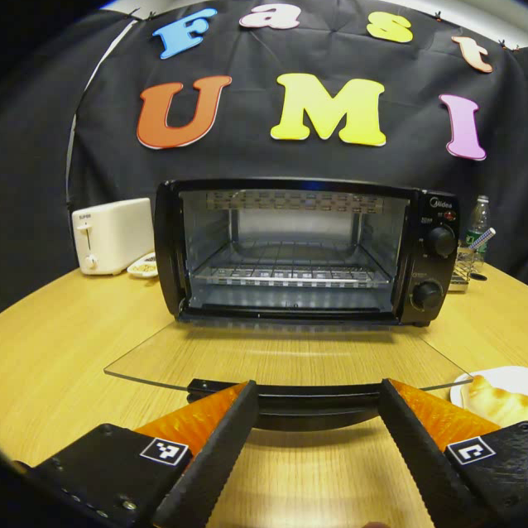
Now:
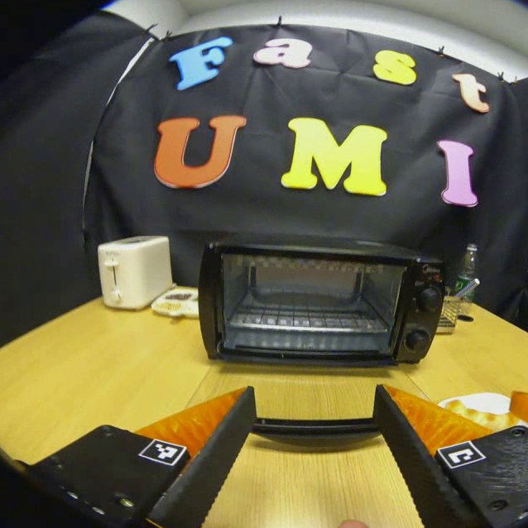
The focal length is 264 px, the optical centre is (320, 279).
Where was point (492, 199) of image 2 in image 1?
[500, 156]
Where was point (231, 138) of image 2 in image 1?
[216, 96]
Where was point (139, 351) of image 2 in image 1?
[105, 318]
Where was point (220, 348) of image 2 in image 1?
[184, 306]
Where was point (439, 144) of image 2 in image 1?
[442, 98]
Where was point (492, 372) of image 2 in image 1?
[514, 341]
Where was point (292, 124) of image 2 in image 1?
[281, 79]
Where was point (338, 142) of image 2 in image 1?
[332, 94]
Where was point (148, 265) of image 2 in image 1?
[124, 226]
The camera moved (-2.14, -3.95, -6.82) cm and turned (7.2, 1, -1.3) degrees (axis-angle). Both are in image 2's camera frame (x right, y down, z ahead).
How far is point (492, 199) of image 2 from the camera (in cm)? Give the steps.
Same point in image 1: (500, 156)
Lens distortion: too large to triangulate
Estimated depth ≈ 78.5 cm
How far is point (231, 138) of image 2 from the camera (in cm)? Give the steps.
Same point in image 1: (216, 96)
Lens distortion: too large to triangulate
Estimated depth ≈ 67.5 cm
